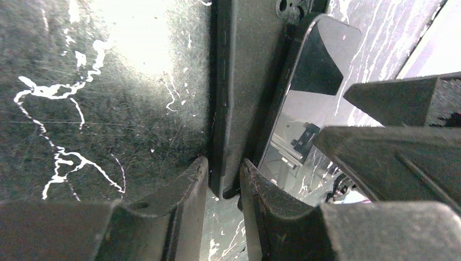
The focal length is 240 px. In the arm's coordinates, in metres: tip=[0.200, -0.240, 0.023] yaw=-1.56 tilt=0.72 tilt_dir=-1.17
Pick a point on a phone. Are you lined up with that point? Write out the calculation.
Phone: at (258, 23)
Spot straight below the gripper: (222, 160)
Offset right in the picture ≈ 0.025 m
Offset up in the picture ≈ 0.078 m
Picture right, in the arm's axes = (cos(yaw), sin(yaw)) = (cos(-1.56), sin(-1.56)) = (0.011, -1.000)
Picture up, in the arm's axes = (-sin(yaw), cos(yaw)) = (1.000, 0.011)
Move = offset right × picture right + offset up × picture up = 0.025 × (0.011, -1.000) + 0.078 × (1.000, 0.011) = (0.078, -0.024) m
New position = tip + move = (0.200, -0.240) + (0.078, -0.024) = (0.278, -0.264) m
Length of the move = √(0.078² + (-0.024)²) = 0.082 m
Lined up (within 0.02 m)? 0.082 ≥ 0.02, so no
